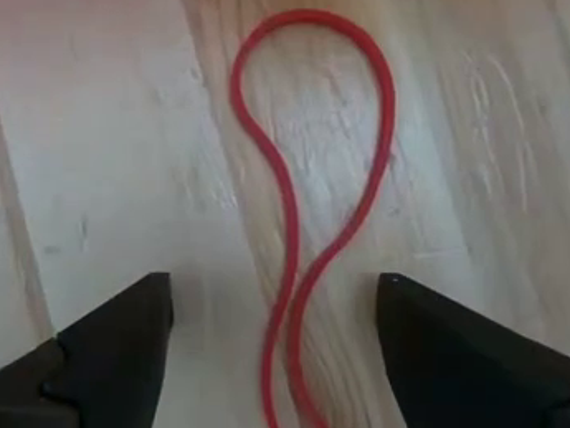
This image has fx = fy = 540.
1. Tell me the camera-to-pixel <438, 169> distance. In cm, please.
11.2 cm.
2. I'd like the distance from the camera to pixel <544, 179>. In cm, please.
11.5 cm.
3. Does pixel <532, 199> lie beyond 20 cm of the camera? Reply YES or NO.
NO.
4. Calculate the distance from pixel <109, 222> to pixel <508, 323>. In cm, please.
8.2 cm.
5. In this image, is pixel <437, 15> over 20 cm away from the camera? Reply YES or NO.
NO.
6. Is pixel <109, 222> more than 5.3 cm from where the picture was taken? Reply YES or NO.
YES.
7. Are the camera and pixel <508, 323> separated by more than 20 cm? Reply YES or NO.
NO.
